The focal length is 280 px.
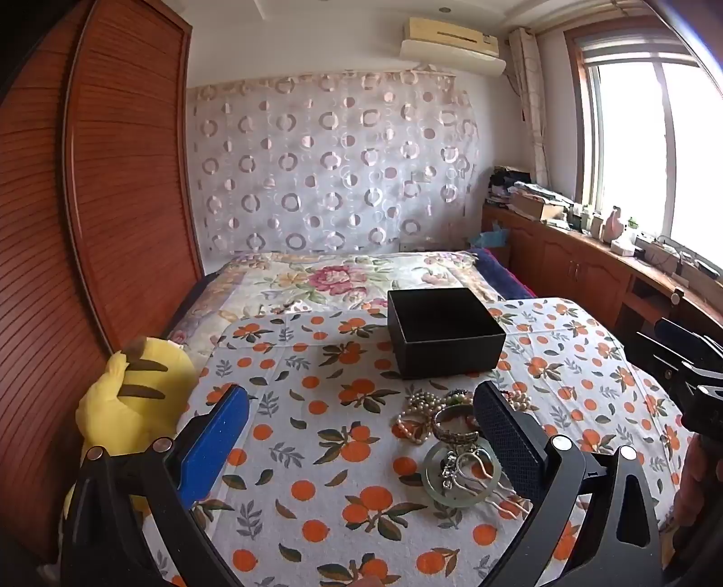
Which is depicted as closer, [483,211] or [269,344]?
[269,344]

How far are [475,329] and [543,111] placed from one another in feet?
7.664

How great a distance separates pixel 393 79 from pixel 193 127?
63.94 inches

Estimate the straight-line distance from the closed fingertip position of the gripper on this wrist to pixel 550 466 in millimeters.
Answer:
94

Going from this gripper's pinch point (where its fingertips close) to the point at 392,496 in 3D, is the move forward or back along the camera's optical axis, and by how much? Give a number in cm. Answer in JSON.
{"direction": "forward", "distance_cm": 6.5}

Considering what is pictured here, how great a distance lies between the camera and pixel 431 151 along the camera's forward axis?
190.7 centimetres

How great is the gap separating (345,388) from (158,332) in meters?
0.910

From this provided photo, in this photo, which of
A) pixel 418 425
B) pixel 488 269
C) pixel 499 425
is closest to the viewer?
pixel 499 425

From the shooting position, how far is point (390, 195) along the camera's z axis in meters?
2.076

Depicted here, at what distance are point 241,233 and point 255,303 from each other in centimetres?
132.1

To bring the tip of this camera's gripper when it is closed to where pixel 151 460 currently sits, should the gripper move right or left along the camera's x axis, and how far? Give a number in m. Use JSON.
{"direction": "left", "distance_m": 0.057}

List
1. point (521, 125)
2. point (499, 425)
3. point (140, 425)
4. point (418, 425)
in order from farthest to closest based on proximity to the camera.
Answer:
point (521, 125), point (140, 425), point (418, 425), point (499, 425)

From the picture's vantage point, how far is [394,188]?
205.2 cm

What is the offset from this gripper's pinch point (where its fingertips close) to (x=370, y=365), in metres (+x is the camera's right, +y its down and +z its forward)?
(0.012, 0.039, 0.218)

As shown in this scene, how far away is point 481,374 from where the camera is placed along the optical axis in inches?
12.68

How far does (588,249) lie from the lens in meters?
1.114

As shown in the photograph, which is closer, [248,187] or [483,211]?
[248,187]

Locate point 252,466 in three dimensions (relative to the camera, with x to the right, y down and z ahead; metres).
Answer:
(-0.103, 0.150, 0.218)

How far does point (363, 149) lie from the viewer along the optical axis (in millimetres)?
1876

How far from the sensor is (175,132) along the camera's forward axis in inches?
33.21

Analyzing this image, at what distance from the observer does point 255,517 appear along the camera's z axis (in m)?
0.172

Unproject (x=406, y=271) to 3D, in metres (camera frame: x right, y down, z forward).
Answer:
(0.217, -0.172, 1.315)

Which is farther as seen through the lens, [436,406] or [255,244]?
[255,244]

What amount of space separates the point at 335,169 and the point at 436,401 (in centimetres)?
203.3

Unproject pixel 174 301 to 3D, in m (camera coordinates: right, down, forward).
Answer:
(-0.788, -0.026, 0.985)

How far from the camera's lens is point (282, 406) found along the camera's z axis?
0.942 ft

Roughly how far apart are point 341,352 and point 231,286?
91.3 centimetres
